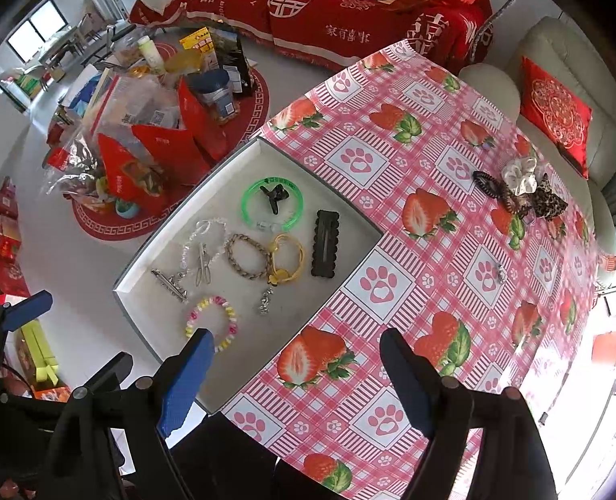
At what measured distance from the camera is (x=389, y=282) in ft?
0.962

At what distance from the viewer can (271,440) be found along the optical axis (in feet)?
0.790

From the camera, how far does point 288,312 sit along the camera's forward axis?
27.9 centimetres

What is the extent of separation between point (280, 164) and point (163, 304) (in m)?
0.243

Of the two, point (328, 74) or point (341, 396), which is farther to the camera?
point (328, 74)

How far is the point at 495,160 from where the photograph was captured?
1.143 ft

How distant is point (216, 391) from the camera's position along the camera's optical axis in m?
0.251

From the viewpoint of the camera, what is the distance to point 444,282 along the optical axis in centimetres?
29.2

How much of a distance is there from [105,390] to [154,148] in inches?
19.18

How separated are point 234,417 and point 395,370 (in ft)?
0.843

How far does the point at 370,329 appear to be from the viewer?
279 millimetres

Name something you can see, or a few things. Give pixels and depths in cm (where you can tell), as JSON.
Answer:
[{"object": "shallow grey tray", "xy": [230, 379], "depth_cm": 25.7}, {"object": "red cushion", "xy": [554, 109]}, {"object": "black scalloped clip", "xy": [325, 242], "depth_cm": 29.5}, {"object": "green bangle", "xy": [246, 205]}]

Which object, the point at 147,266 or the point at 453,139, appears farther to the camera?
the point at 453,139

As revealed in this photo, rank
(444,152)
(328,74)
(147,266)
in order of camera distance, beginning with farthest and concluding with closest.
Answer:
1. (328,74)
2. (444,152)
3. (147,266)

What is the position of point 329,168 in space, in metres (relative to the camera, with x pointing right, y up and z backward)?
(0.030, 0.114, -0.333)

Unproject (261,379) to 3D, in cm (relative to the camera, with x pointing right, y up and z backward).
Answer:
(-5.5, -15.5, -26.5)

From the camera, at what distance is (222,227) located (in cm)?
30.3

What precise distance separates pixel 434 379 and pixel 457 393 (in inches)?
0.44
